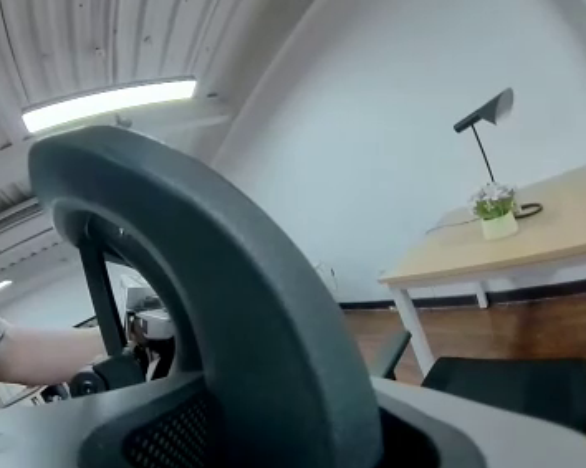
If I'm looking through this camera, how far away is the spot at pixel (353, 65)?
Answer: The camera is 64.7 in from the spot at pixel (353, 65).
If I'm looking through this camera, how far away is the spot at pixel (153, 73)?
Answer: The camera is 73.4 in from the spot at pixel (153, 73).
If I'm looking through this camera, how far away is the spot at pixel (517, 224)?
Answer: The camera is 28.9 in from the spot at pixel (517, 224).
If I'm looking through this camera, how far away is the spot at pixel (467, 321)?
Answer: The camera is 57.2 in from the spot at pixel (467, 321).
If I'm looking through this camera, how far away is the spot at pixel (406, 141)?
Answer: The camera is 63.2 in from the spot at pixel (406, 141).
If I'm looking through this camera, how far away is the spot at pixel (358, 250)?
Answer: The camera is 90.1 in from the spot at pixel (358, 250).
